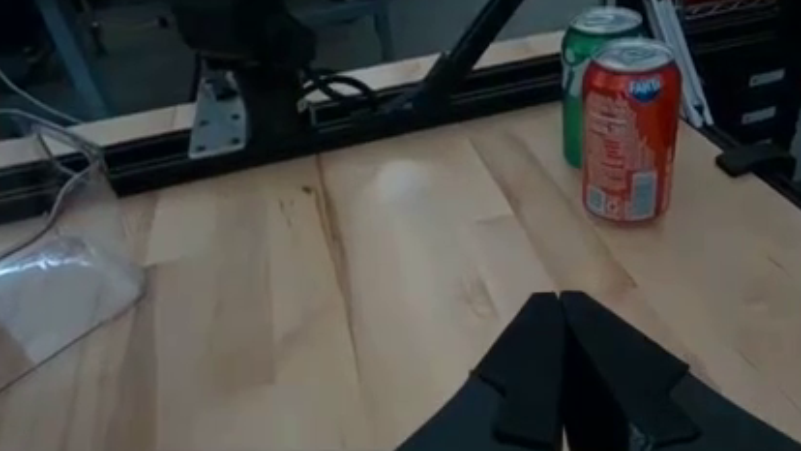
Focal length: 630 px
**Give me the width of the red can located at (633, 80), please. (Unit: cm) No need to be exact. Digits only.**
6

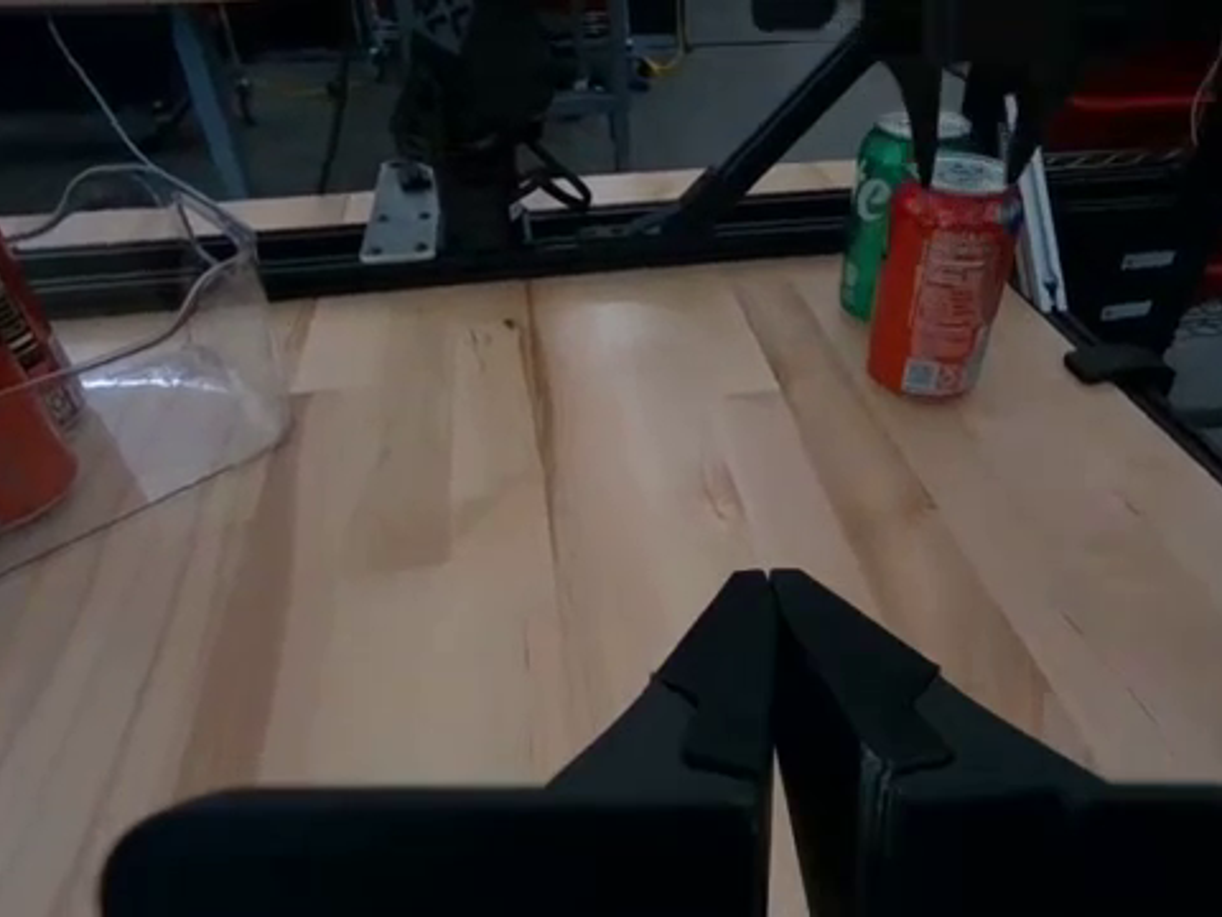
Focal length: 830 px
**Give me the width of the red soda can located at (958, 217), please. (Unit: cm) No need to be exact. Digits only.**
6

